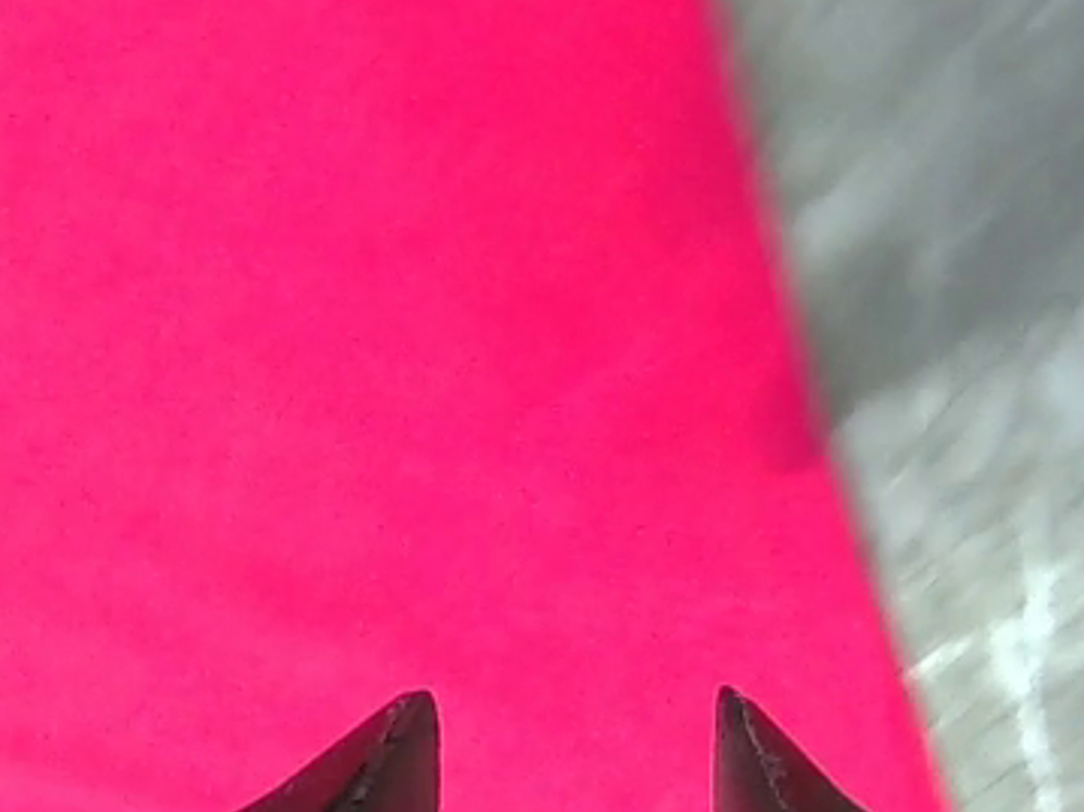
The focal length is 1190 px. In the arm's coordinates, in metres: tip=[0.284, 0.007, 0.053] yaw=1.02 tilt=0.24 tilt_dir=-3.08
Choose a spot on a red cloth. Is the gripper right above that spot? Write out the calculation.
Red cloth: at (209, 312)
Where the gripper would land: (619, 523)
Gap right in the picture ≈ -0.057 m
Gap up in the picture ≈ 0.033 m
Picture right, in the arm's axes = (cos(yaw), sin(yaw)) = (cos(1.02), sin(1.02)) = (0.523, 0.852)
Picture up, in the arm's axes = (-sin(yaw), cos(yaw)) = (-0.852, 0.523)
Move = gap right × picture right + gap up × picture up = -0.057 × (0.523, 0.852) + 0.033 × (-0.852, 0.523) = (-0.058, -0.031) m
New position = tip + move = (0.284, 0.007) + (-0.058, -0.031) = (0.226, -0.024) m
Length of the move = √((-0.058)² + (-0.031)²) = 0.066 m
Lined up (within 0.02 m)? 0.066 ≥ 0.02, so no
